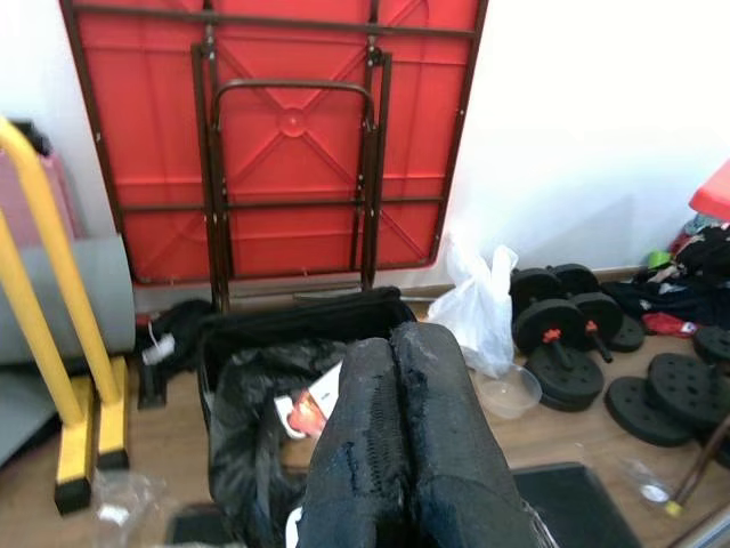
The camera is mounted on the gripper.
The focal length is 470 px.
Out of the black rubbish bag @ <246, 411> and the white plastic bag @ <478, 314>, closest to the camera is the black rubbish bag.
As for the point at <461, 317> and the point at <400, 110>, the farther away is the point at <461, 317>.
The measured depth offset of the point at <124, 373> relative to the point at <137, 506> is 245 millimeters.
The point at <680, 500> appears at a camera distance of 1030 millimeters.
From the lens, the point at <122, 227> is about 1107 millimeters away.
